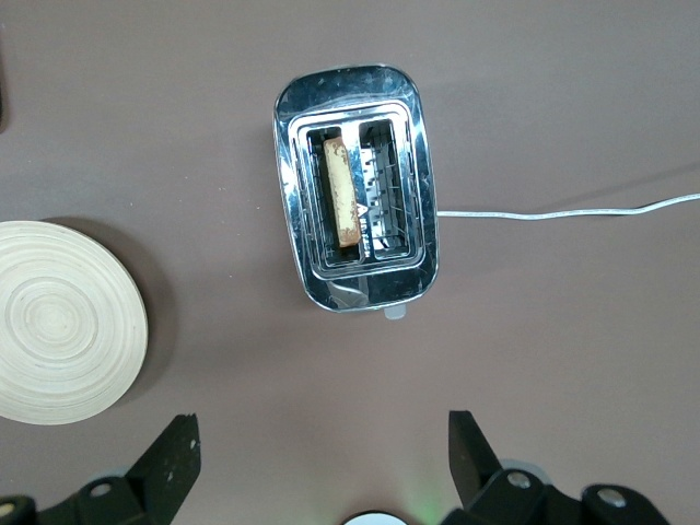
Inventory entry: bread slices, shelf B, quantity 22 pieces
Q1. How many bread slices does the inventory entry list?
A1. 22 pieces

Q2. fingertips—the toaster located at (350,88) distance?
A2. 0.337 m

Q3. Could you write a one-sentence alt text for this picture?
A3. A chrome toaster holding one slice of bread sits near a round, ridged, cream-coloured disc, seen from above with dark gripper fingers at the bottom edge.

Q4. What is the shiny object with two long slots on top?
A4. A toaster

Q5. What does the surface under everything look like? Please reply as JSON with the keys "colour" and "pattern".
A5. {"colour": "greyish brown", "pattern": "plain"}

